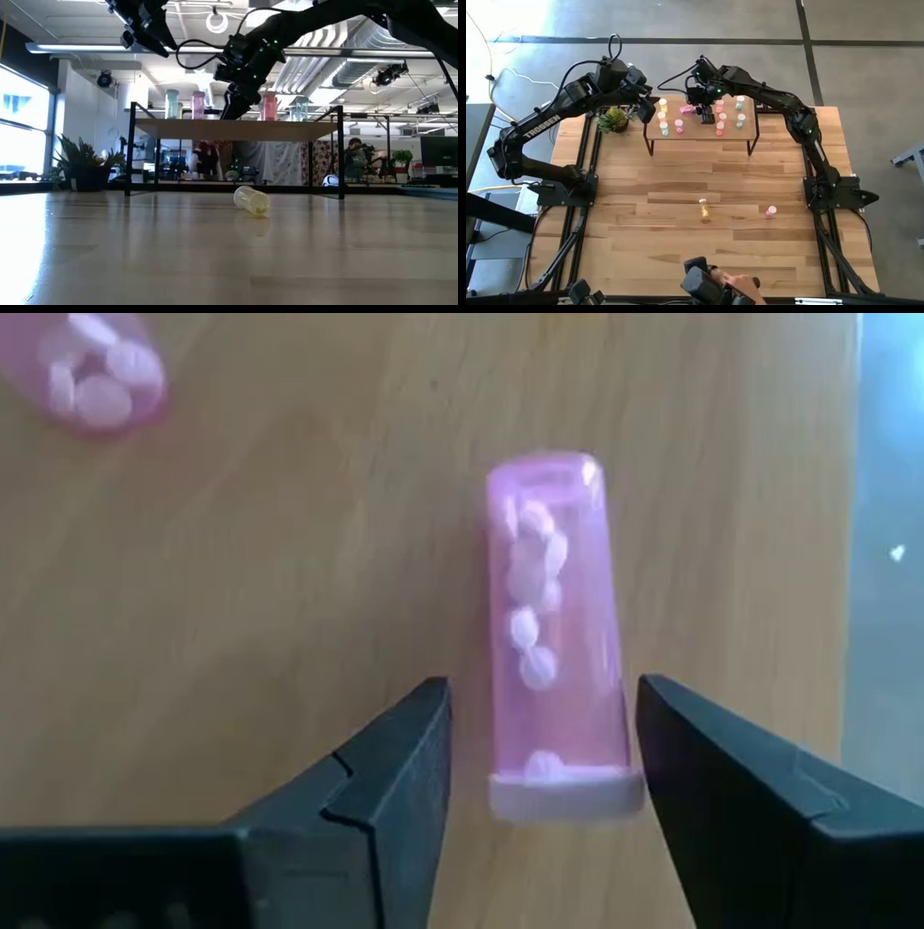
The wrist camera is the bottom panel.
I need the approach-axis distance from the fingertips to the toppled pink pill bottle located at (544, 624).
0.6 cm
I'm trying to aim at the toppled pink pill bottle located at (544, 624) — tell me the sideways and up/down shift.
Left 0.2 cm, then up 1.2 cm
